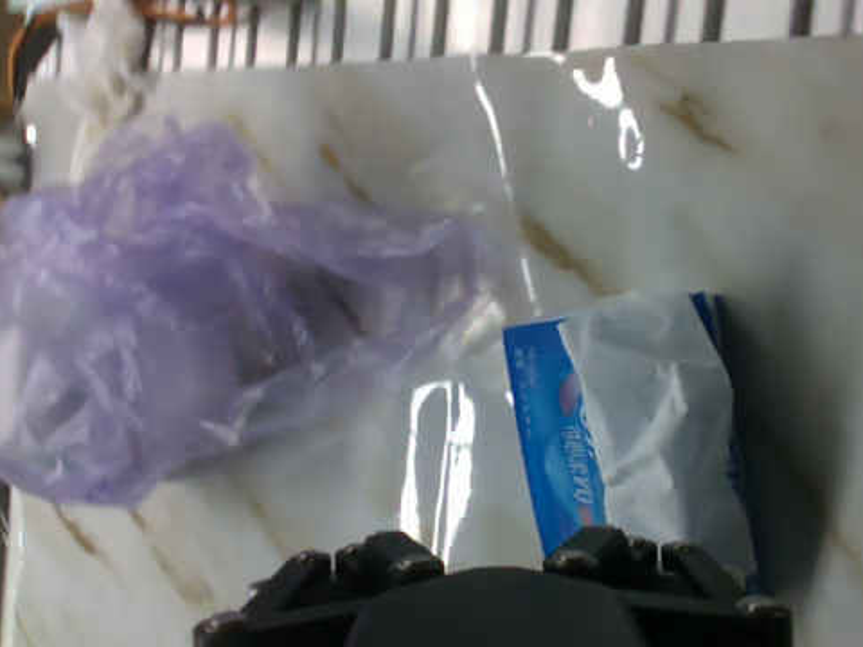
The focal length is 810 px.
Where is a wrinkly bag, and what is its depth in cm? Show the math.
Location: (200, 315)
Edge pixels: (131, 128), (262, 434)
Apparent size = sqrt((262 - 131)^2 + (434 - 128)^2) = 333 px
Actual size: about 18.2 cm
Distance from the camera = focal length * actual size / apparent size = 810 * 18.2 / 333 = 44.3 cm
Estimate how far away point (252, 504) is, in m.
0.55
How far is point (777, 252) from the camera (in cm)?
35.8
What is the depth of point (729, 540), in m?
0.34
